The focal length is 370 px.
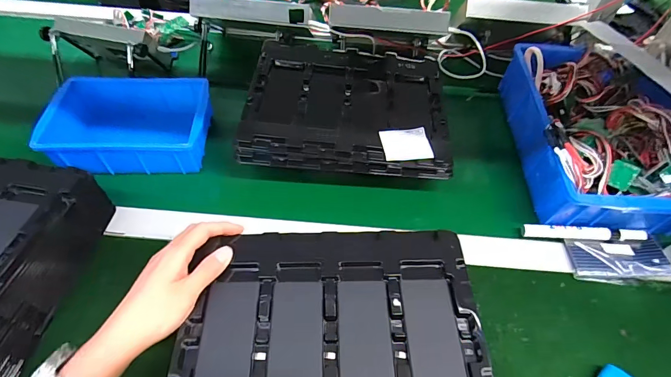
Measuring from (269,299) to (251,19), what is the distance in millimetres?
445

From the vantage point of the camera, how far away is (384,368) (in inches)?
12.51

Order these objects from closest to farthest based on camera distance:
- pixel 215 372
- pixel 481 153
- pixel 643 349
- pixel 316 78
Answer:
pixel 215 372 → pixel 643 349 → pixel 316 78 → pixel 481 153

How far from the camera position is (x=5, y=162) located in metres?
0.418

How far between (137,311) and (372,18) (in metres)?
0.522

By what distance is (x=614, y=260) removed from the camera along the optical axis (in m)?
0.441

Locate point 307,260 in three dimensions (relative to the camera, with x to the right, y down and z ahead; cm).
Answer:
(-2.9, 7.3, 37.5)

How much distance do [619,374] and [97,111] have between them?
0.721 meters

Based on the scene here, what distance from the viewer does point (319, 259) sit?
1.230 ft

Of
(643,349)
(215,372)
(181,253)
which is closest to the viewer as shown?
(215,372)

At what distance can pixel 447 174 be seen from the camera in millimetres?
465

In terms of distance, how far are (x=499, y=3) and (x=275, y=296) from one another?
0.545 m

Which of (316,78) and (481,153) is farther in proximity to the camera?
(481,153)

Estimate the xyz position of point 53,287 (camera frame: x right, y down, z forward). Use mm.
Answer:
(-298, 105, 387)

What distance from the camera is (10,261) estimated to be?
344 mm

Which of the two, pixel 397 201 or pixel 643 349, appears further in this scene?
pixel 397 201

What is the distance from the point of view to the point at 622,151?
47.8 centimetres

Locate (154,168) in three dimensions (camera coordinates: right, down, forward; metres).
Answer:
(-0.246, -0.027, 0.498)

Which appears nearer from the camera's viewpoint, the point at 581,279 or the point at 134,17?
the point at 581,279

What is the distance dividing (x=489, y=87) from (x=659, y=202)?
0.305 meters

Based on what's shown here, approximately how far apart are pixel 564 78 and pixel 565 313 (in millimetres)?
327

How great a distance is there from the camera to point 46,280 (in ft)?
1.237

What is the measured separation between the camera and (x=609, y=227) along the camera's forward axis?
0.454m
